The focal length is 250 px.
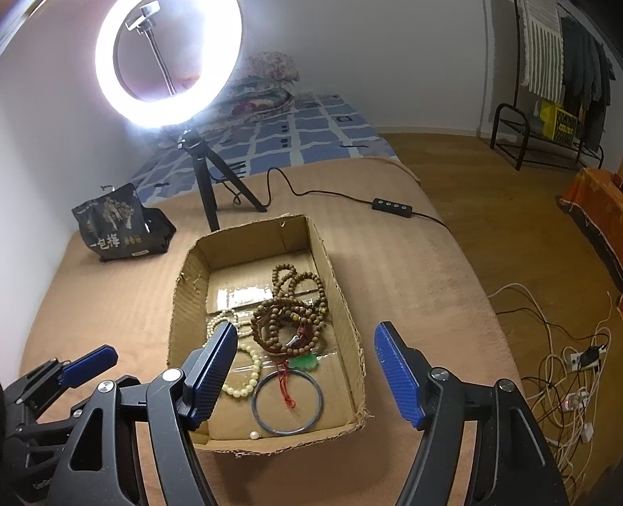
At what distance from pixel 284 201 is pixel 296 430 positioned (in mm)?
387

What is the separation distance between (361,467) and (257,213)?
0.42 meters

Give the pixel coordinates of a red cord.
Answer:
[283,380]

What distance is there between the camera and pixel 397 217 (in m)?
0.39

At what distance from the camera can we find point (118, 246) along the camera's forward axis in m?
0.39

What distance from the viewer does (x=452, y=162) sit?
118.0cm

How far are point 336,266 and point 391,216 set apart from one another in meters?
0.14

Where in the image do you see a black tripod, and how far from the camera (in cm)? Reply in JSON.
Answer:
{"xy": [207, 182], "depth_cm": 35.5}

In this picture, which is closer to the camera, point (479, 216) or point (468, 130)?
point (479, 216)

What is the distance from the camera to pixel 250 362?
0.25 metres

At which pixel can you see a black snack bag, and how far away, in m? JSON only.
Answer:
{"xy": [118, 223], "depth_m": 0.369}

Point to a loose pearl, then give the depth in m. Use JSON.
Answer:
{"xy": [253, 435], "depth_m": 0.184}

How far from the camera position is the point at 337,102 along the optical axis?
43.43 inches

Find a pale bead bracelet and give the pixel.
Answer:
[247, 379]

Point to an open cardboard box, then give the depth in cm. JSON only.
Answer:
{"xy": [186, 282], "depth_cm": 27.9}

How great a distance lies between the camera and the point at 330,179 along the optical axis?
502 millimetres

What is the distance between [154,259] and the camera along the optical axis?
0.40 m

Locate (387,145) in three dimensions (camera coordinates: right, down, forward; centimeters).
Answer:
(21.5, -30.3, 62.4)

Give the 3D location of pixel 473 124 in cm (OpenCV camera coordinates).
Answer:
(126.5, -101.3, 142.0)

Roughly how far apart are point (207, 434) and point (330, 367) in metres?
0.15

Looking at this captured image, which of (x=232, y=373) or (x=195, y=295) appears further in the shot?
(x=195, y=295)

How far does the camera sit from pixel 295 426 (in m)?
0.19

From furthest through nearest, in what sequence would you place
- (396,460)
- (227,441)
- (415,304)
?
(415,304) > (227,441) > (396,460)
